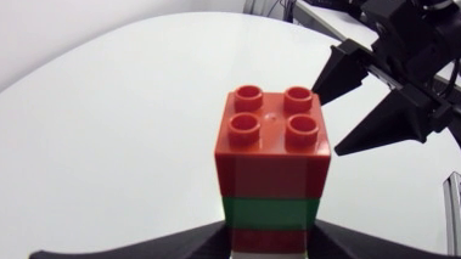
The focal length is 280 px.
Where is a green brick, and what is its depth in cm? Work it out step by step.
Pixel: (277, 214)
Edges: (225, 212), (315, 215)
Apparent span = sqrt((315 - 225)**2 + (215 - 212)**2) = 90 px
Actual span ~ 3.1 cm
Depth = focal length * actual span / apparent span = 280 * 3.1 / 90 = 9.6 cm
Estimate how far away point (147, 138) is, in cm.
38.0
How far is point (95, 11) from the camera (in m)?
0.533
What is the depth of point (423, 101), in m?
0.195
